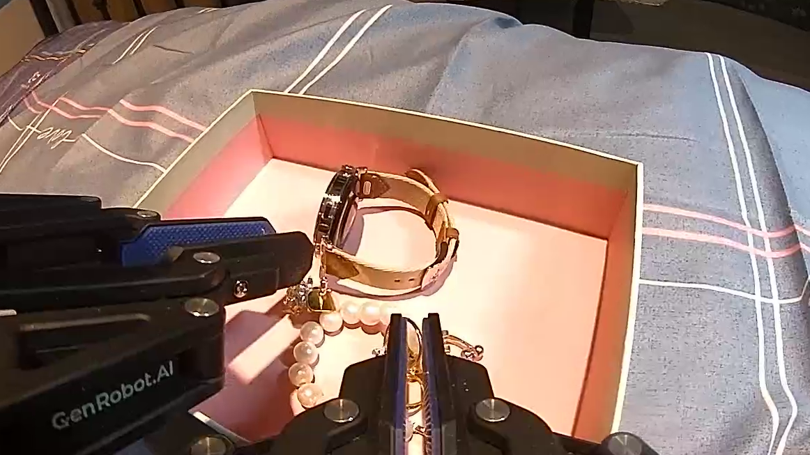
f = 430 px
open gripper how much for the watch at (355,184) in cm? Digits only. 5.9
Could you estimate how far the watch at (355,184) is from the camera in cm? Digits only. 18.0
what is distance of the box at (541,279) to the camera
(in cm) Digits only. 17.9
